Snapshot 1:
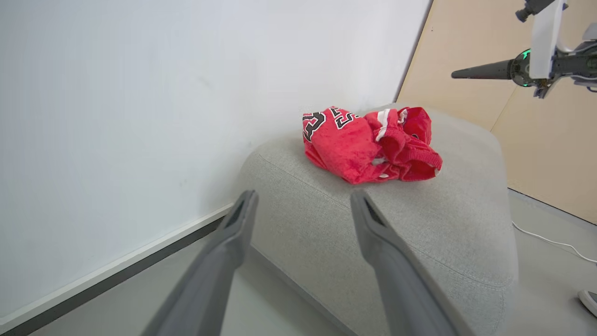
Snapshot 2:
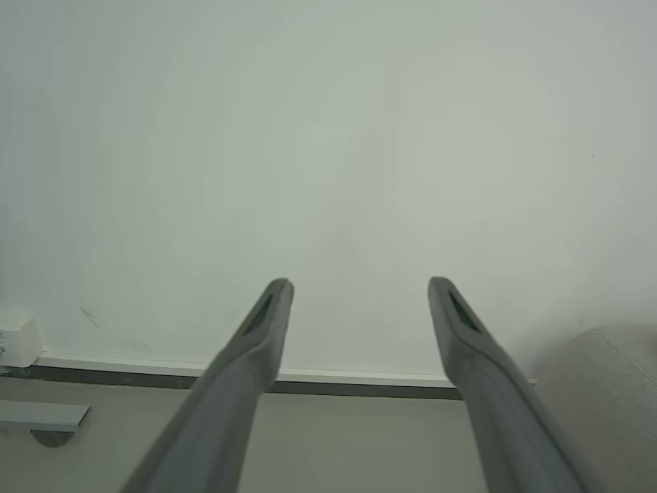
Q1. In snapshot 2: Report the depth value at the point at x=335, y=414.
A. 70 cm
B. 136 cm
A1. A.

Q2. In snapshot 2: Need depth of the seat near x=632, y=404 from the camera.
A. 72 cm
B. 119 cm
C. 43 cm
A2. C.

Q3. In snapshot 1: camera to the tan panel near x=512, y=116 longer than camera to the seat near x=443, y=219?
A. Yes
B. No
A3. A.

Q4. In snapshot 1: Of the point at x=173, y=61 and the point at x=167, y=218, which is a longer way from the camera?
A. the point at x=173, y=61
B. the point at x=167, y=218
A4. B.

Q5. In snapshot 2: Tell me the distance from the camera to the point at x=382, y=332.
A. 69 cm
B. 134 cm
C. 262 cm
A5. A.

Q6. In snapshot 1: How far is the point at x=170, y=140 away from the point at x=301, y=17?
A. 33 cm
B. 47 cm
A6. B.

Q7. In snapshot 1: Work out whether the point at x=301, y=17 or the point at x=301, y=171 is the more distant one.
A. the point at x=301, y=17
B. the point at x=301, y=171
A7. A.

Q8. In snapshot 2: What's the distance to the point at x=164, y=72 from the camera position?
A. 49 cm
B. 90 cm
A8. A.

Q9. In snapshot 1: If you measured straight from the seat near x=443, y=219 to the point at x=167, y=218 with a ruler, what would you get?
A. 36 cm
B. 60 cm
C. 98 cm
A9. B.

